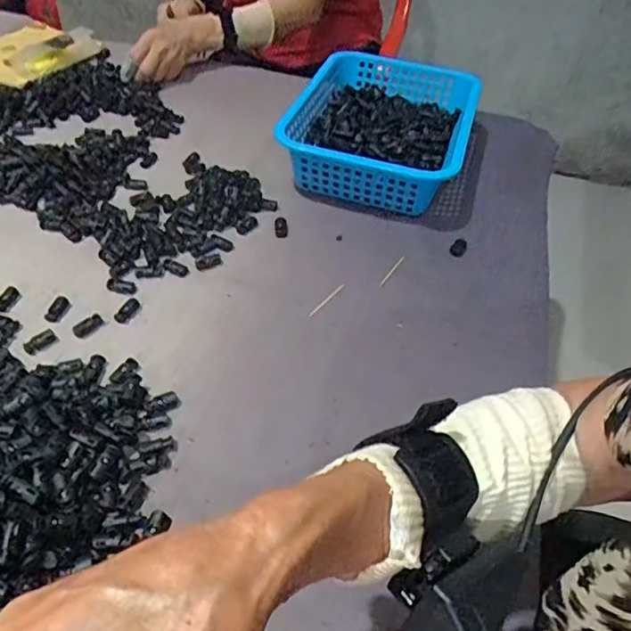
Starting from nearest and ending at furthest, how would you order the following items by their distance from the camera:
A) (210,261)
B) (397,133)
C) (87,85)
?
(210,261) < (397,133) < (87,85)

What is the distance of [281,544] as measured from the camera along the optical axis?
0.18m

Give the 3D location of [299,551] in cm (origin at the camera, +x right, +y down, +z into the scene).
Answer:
(-0.5, 7.8, 18.7)

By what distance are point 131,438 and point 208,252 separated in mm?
240

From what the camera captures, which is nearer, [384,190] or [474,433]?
[474,433]

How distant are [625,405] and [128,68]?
84.7cm

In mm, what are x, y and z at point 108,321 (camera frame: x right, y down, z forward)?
(-198, 6, 537)

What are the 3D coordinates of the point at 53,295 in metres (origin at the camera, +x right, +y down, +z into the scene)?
(-0.257, -0.020, 0.553)

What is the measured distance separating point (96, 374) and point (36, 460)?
0.328ft

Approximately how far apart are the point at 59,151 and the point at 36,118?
14.5 centimetres

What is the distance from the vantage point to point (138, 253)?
1.980 feet

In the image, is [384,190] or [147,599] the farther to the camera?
[384,190]

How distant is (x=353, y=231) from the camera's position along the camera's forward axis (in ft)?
2.20

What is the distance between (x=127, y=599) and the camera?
15.9cm

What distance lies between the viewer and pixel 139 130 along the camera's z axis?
0.78 metres

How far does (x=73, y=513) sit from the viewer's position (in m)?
0.39

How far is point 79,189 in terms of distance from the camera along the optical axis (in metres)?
0.66

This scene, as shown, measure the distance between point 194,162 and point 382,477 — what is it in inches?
23.26

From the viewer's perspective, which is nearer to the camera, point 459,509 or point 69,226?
point 459,509

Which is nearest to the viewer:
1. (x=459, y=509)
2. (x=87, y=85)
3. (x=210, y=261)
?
(x=459, y=509)

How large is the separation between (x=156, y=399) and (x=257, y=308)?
14.1 centimetres

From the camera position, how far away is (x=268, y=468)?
446 millimetres

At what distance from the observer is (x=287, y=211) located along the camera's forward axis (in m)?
0.67
